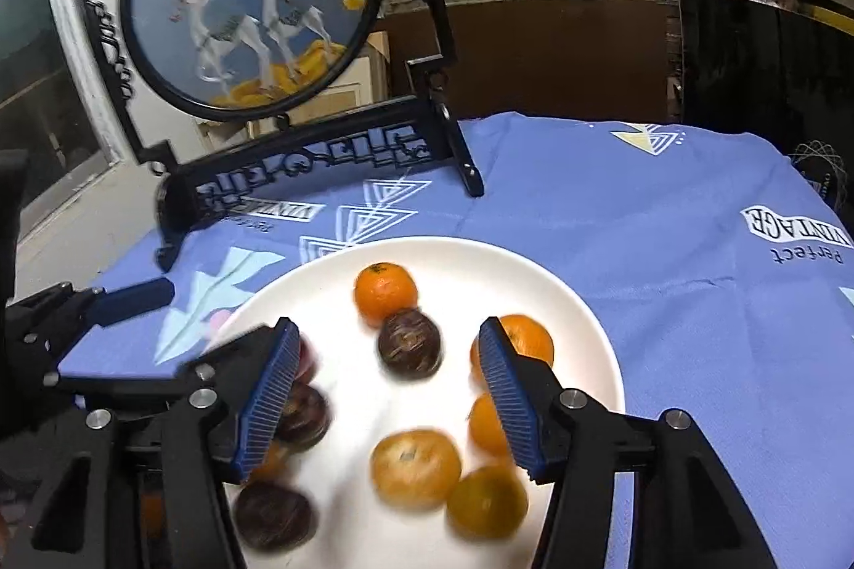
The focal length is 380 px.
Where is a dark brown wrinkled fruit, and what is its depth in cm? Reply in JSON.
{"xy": [410, 343], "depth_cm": 21.3}
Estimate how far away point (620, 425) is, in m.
0.07
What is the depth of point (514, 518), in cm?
11.5
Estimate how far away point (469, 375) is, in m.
0.21
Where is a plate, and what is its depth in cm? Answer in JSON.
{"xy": [372, 555], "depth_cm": 13.3}
